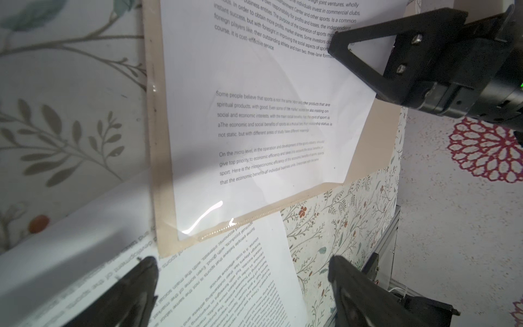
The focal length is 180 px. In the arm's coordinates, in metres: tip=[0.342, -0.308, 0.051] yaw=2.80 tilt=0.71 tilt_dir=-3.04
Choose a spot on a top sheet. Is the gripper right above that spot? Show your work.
Top sheet: pixel (267, 107)
Spot straight below the gripper: (203, 227)
Offset right in the picture ≈ 0.060 m
Offset up in the picture ≈ 0.081 m
Picture right, in the arm's axes = (cos(yaw), sin(yaw)) = (cos(2.80), sin(2.80)) = (-0.942, 0.335)
Picture up, in the arm's axes = (-sin(yaw), cos(yaw)) = (-0.335, -0.942)
Move = offset right * picture right + offset up * picture up = 0.060 * (-0.942, 0.335) + 0.081 * (-0.335, -0.942) = (-0.084, -0.056) m
Target = tip + move = (0.342, -0.308) + (-0.084, -0.056) = (0.258, -0.364) m
Distance to move = sqrt((-0.084)^2 + (-0.056)^2) = 0.101 m
Lined up (within 0.02 m)? 0.101 >= 0.02, so no
